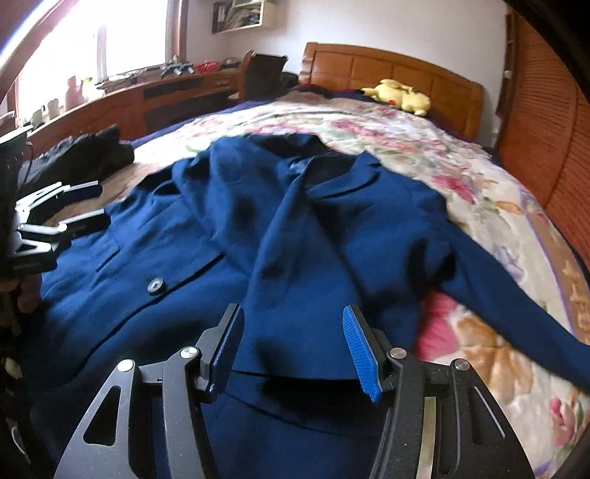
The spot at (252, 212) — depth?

It's about 219 mm away.

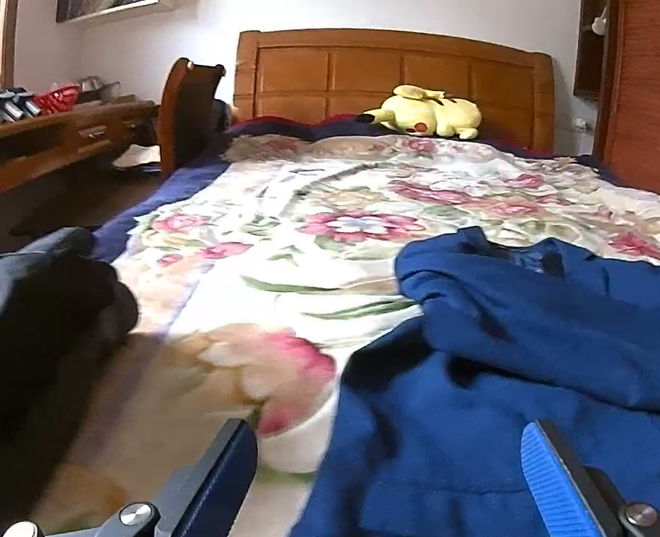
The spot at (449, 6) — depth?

It's about 1663 mm away.

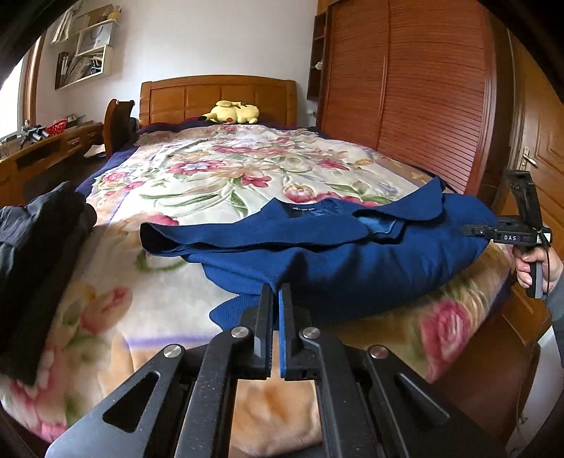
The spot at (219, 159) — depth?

It's about 760 mm away.

